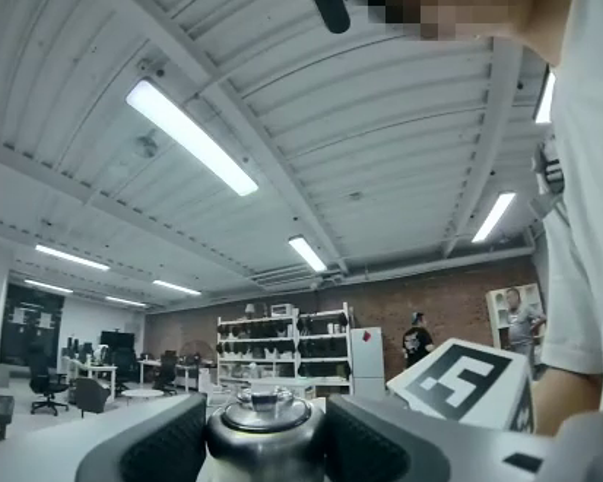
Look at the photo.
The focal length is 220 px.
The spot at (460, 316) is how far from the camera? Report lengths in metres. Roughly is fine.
~3.5 metres
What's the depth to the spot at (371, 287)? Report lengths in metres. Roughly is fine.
~4.4 metres
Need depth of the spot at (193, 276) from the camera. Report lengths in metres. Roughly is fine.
~4.5 metres
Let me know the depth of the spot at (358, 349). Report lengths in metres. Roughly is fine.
~3.7 metres
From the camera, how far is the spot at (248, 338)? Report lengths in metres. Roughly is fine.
~4.2 metres
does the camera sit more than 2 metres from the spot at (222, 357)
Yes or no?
yes
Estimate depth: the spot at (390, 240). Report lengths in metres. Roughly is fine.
~3.8 metres
